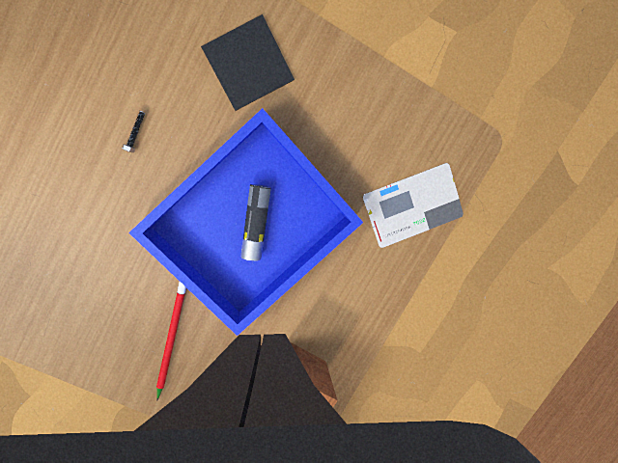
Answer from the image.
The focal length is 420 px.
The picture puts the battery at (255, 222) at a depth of 35.7 centimeters.
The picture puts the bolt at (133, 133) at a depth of 34.8 centimeters.
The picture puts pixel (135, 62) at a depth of 34.3 centimeters.
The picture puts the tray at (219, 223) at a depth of 37.3 centimeters.
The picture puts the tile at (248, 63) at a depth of 35.0 centimeters.
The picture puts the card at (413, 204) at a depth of 39.0 centimeters.
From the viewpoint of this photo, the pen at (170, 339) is 38.4 centimeters away.
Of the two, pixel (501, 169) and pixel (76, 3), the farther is pixel (501, 169).
